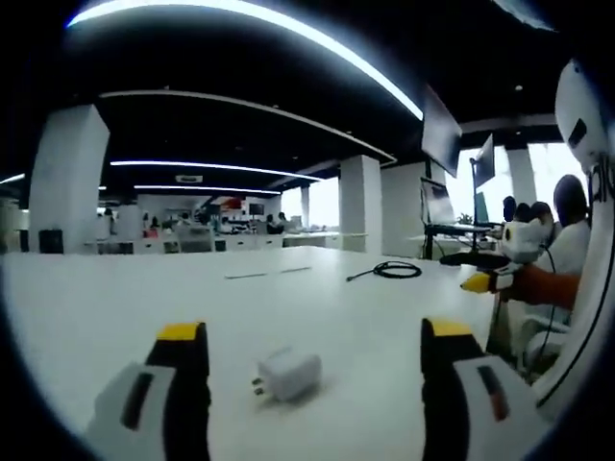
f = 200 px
Would the white charger adapter @ (x=285, y=375) be more than 30 centimetres from the camera in this shot?
(A) Yes
(B) No
Answer: (B) No
How far are the white charger adapter @ (x=285, y=375) and the stand @ (x=446, y=229) from each other?
(A) 90 centimetres
(B) 143 centimetres
(C) 57 centimetres
Answer: (A) 90 centimetres
Give me the depth of the stand @ (x=446, y=229).
(A) 77 centimetres
(B) 49 centimetres
(C) 119 centimetres
(D) 184 centimetres
Answer: (A) 77 centimetres
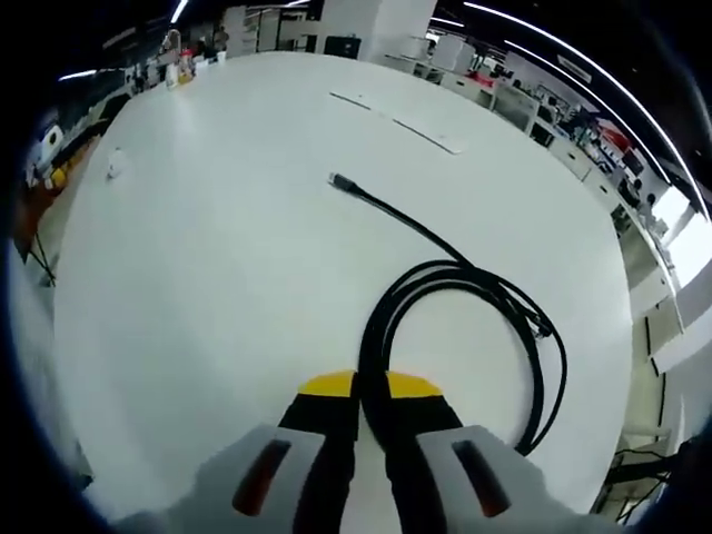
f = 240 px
Would the table @ (x=223, y=289) be more than 5.7 centimetres from the camera in this shot?
(A) Yes
(B) No
Answer: (A) Yes
How far are the point at (x=561, y=254) and the table @ (x=223, y=289) from each other?
(A) 17 centimetres
(B) 37 centimetres
Answer: (B) 37 centimetres
Give me the depth of the point at (x=438, y=367).
(A) 85 centimetres
(B) 46 centimetres
(C) 14 centimetres
(D) 25 centimetres
Answer: (C) 14 centimetres
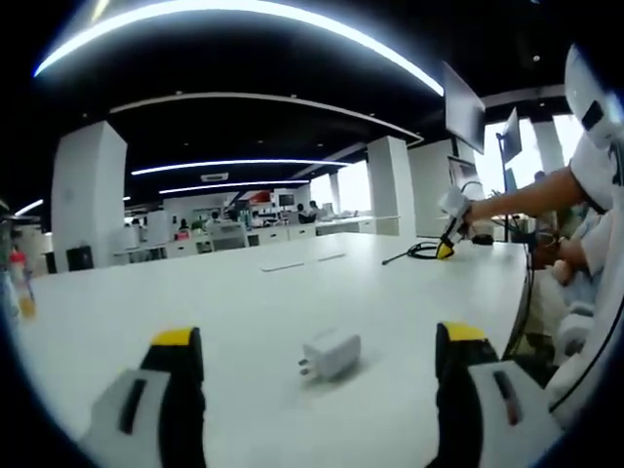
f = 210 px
Would the white charger adapter @ (x=332, y=353) be more than 8.3 centimetres from the camera in this shot?
(A) Yes
(B) No
Answer: (A) Yes
How far are the point at (x=423, y=136) and the white charger adapter @ (x=332, y=353) from each other?
(A) 570 centimetres
(B) 395 centimetres
(C) 274 centimetres
Answer: (A) 570 centimetres
Give me the depth of the white table @ (x=244, y=292).
(A) 42 centimetres
(B) 22 centimetres
(C) 80 centimetres
Answer: (A) 42 centimetres
